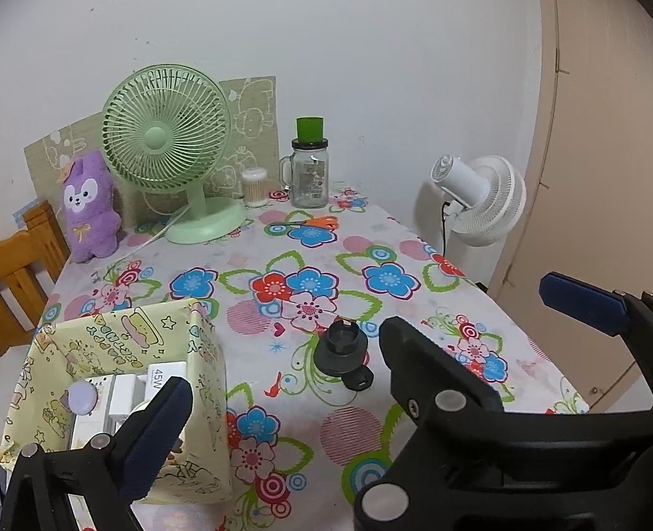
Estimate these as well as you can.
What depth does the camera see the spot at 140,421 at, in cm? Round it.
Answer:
7
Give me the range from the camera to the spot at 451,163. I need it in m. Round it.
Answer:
0.69
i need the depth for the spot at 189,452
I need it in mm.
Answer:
125
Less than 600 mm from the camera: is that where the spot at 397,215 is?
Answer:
no
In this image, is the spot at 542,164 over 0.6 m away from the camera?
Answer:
yes
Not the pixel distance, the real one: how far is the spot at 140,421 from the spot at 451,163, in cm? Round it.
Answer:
79
